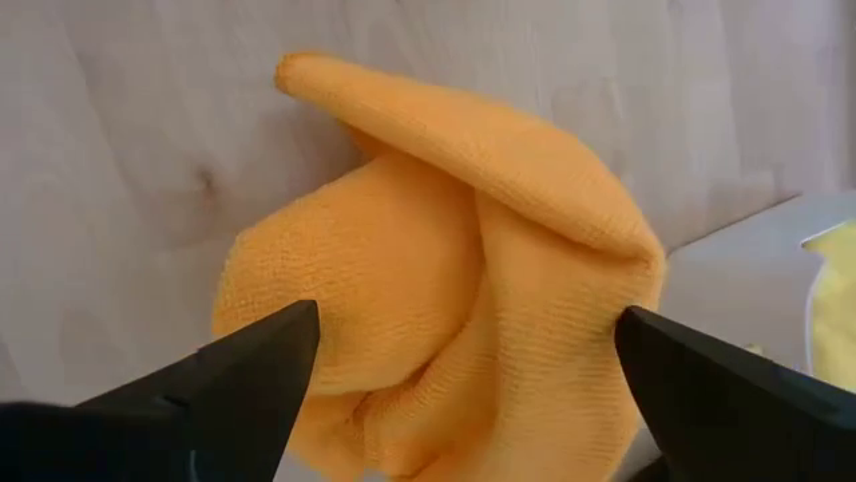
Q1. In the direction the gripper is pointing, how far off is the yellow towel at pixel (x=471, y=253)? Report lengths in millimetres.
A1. ~17 mm

